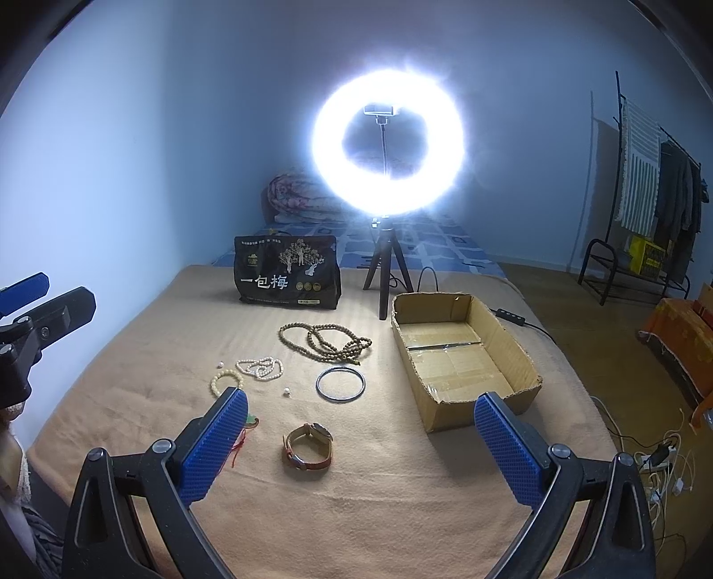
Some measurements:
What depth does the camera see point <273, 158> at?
About 128.7 cm

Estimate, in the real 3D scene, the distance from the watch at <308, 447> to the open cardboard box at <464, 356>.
About 29.3 cm

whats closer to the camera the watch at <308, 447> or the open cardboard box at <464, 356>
The watch

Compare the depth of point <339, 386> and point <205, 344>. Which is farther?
Point <205, 344>

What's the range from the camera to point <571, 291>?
About 147.0 cm

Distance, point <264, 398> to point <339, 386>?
About 11.1 cm

